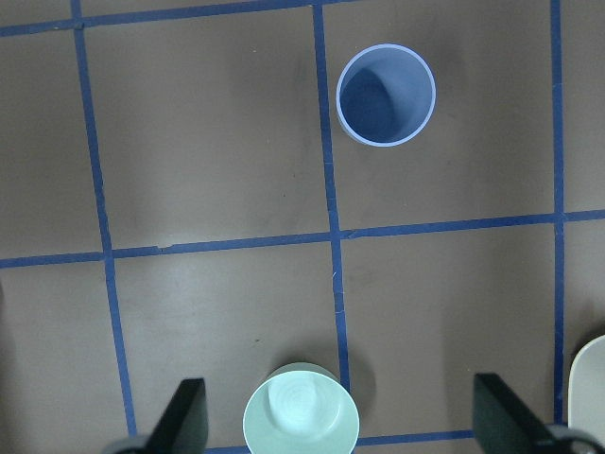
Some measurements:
### Is the camera more than 0.3 m away from point (565, 78)?
yes

### Is the camera more than 0.38 m away from point (250, 390)?
yes

### Is the camera more than 0.23 m away from point (327, 38)?
yes

### Is the camera more than 0.6 m away from point (208, 233)?
no

### Is the camera more than 0.87 m away from point (102, 16)?
no

### Is the camera more than 0.3 m away from point (508, 173)?
yes

### Estimate how far from the lens point (302, 53) is. (Unit: meters)
0.440 m.

